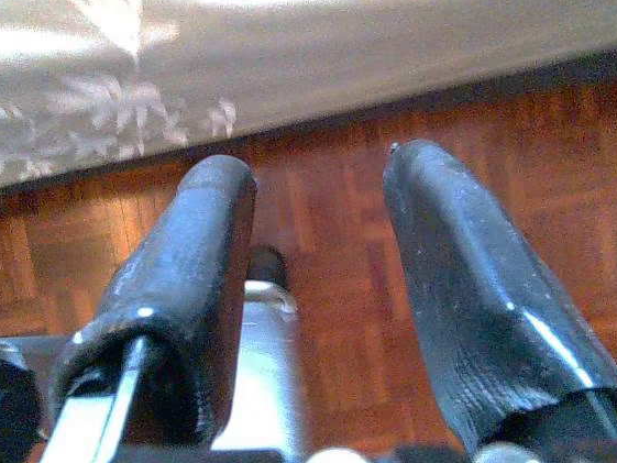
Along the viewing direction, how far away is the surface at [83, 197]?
Somewhere near 0.669 m.

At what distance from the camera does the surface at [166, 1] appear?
Roughly 0.256 m.

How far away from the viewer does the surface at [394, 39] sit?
It's about 0.316 m away.

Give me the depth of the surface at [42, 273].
0.681 m or so.

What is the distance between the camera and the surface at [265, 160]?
It's about 0.659 m away.

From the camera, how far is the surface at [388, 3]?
0.282 m from the camera.

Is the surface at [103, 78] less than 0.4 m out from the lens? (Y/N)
Y.

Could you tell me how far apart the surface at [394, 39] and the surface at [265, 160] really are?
Best guess: 0.367 m.

